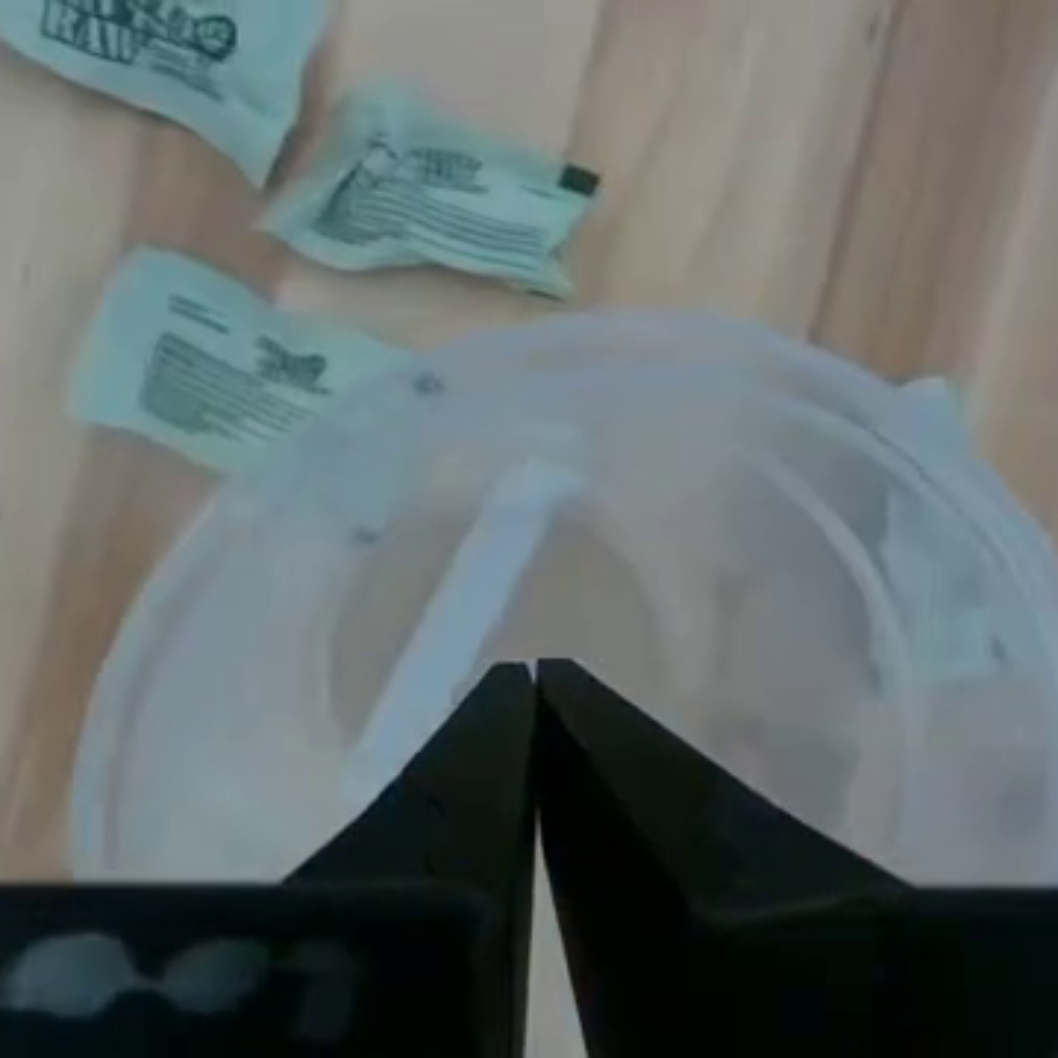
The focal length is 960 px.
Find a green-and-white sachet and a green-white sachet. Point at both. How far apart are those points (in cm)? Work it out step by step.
Green-and-white sachet: pixel (210, 371), depth: about 16.8 cm
Green-white sachet: pixel (421, 192), depth: about 16.7 cm
Gap in the image plane: about 4.9 cm
Depth gap = 16.8 - 16.7 = 0.1 cm
Straight-line distance = sqrt(gap in the image plane^2 + depth gap^2) = sqrt(4.9^2 + 0.1^2) = 4.9 cm
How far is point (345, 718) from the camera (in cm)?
17.8
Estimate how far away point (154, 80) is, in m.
0.164
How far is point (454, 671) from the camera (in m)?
0.179
